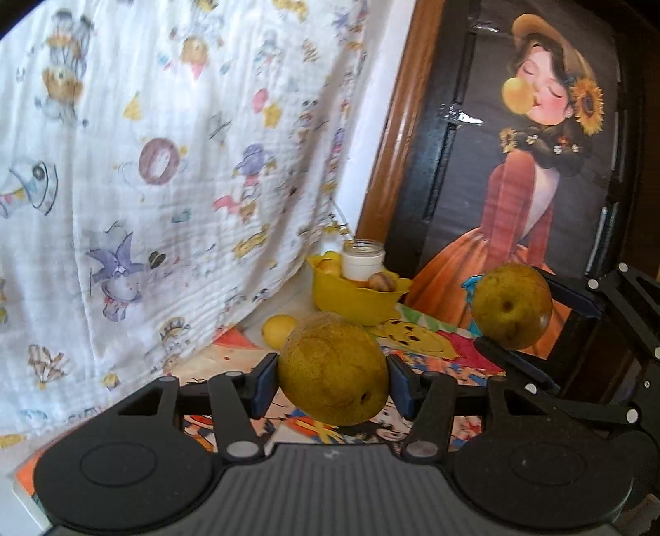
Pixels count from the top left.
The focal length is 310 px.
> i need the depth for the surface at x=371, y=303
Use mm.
557 mm
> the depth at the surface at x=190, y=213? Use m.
0.232 m
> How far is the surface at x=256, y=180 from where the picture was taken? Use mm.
303 mm
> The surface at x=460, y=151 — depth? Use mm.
809 mm
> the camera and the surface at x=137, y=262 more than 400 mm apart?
No
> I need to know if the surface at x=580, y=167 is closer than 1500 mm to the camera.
Yes
